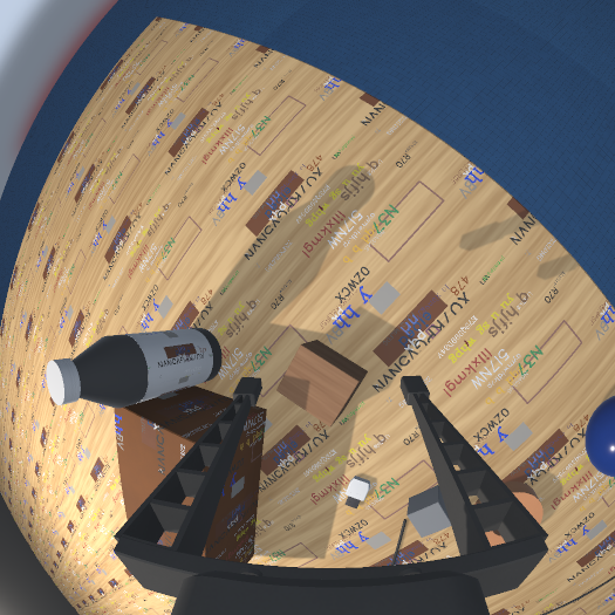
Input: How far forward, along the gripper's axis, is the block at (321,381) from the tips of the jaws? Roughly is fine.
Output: 6 centimetres forward.
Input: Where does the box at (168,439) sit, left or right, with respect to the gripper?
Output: left
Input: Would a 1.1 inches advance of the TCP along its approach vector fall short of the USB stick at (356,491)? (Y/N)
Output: Y.
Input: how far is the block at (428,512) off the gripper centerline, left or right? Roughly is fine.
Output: It's 8 centimetres to the right.
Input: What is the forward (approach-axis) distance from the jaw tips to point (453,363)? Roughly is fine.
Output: Point (453,363) is 7 centimetres ahead.
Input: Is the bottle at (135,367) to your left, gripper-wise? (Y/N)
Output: Y.
